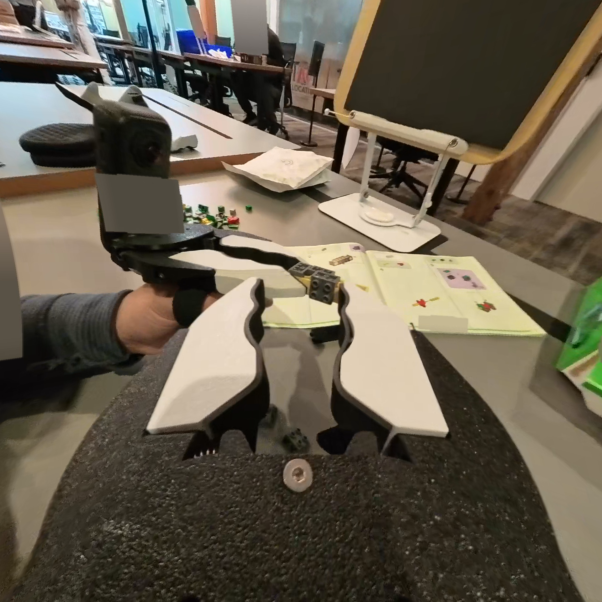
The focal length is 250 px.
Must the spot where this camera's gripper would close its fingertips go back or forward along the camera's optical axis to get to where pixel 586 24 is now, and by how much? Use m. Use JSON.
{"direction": "forward", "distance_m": 0.130}

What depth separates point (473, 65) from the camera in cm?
33.9

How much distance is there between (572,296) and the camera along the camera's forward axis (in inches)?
15.90

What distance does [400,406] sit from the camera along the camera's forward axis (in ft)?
0.22

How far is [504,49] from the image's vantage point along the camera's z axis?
0.32 meters

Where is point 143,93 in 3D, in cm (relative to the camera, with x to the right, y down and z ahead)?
(-76.8, -101.0, 122.8)

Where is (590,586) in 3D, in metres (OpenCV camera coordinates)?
(0.190, 0.187, 0.165)

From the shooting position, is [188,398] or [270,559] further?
[188,398]

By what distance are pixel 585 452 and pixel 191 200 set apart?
0.65m

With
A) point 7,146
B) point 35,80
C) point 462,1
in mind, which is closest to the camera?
point 462,1

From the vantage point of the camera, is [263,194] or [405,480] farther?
[263,194]

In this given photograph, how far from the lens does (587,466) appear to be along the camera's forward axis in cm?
21.9

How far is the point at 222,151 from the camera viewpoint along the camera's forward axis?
677mm

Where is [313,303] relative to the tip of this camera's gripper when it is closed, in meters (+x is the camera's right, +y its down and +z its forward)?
(0.016, 0.014, 0.185)

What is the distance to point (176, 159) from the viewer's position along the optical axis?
0.58 m

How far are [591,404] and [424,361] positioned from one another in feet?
0.88

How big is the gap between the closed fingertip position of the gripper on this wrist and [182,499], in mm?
110

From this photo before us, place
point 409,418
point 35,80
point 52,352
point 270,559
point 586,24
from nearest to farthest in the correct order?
point 270,559, point 409,418, point 52,352, point 586,24, point 35,80

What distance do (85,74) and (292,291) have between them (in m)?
3.01

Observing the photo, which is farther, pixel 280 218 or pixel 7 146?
pixel 7 146

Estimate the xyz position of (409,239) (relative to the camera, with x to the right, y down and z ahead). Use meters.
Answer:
(0.207, -0.118, 0.482)

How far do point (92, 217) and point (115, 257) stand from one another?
12.63 inches

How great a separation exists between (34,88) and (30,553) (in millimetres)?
1630

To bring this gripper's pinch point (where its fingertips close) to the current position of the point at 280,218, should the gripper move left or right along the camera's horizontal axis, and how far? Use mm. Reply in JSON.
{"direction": "left", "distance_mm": 41}

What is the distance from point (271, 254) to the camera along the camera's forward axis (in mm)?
186

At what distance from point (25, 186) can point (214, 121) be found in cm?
69.3

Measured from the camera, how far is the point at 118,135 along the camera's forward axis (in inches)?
6.26
